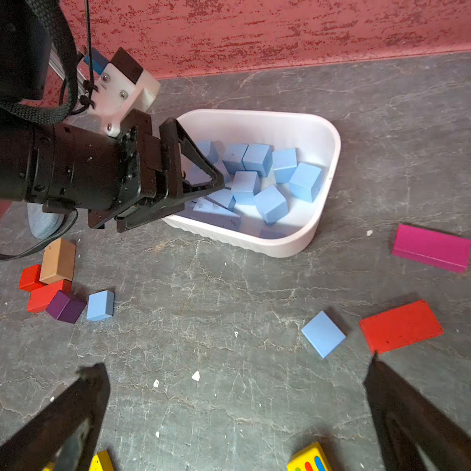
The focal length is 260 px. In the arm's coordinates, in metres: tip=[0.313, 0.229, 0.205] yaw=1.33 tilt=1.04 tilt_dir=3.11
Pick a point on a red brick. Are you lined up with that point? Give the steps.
Red brick: at (400, 325)
Where the gripper would land, going straight down: (300, 395)
Offset right in the image: about 0.096 m
Offset up in the image: about 0.050 m
Image right, in the arm's axes = (cos(yaw), sin(yaw)) = (cos(1.33), sin(1.33)) = (0.238, 0.971)
Image up, in the arm's axes = (-sin(yaw), cos(yaw)) = (-0.971, 0.238)
Move = offset right * image right + offset up * image up = 0.096 * (0.238, 0.971) + 0.050 * (-0.971, 0.238) = (-0.026, 0.105) m
Target = tip + move = (0.313, 0.229) + (-0.026, 0.105) = (0.287, 0.334) m
Distance to move = sqrt((-0.026)^2 + 0.105^2) = 0.108 m
Lined up (within 0.02 m)? 0.108 >= 0.02, so no
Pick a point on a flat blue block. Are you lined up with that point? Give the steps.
Flat blue block: at (324, 334)
Where the gripper would land, going straight down: (300, 395)
Offset right in the image: about 0.029 m
Offset up in the image: about 0.046 m
Image right, in the arm's axes = (cos(yaw), sin(yaw)) = (cos(1.33), sin(1.33)) = (0.238, 0.971)
Image up, in the arm's axes = (-sin(yaw), cos(yaw)) = (-0.971, 0.238)
Move = offset right * image right + offset up * image up = 0.029 * (0.238, 0.971) + 0.046 * (-0.971, 0.238) = (-0.038, 0.039) m
Target = tip + move = (0.313, 0.229) + (-0.038, 0.039) = (0.275, 0.268) m
Distance to move = sqrt((-0.038)^2 + 0.039^2) = 0.054 m
Lined up (within 0.02 m)? 0.054 >= 0.02, so no
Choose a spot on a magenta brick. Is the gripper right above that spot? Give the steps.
Magenta brick: at (432, 248)
Where the gripper would land, going straight down: (300, 395)
Offset right in the image: about 0.142 m
Offset up in the image: about 0.115 m
Image right, in the arm's axes = (cos(yaw), sin(yaw)) = (cos(1.33), sin(1.33)) = (0.238, 0.971)
Image up, in the arm's axes = (-sin(yaw), cos(yaw)) = (-0.971, 0.238)
Move = offset right * image right + offset up * image up = 0.142 * (0.238, 0.971) + 0.115 * (-0.971, 0.238) = (-0.078, 0.165) m
Target = tip + move = (0.313, 0.229) + (-0.078, 0.165) = (0.235, 0.394) m
Distance to move = sqrt((-0.078)^2 + 0.165^2) = 0.183 m
Lined up (within 0.02 m)? 0.183 >= 0.02, so no
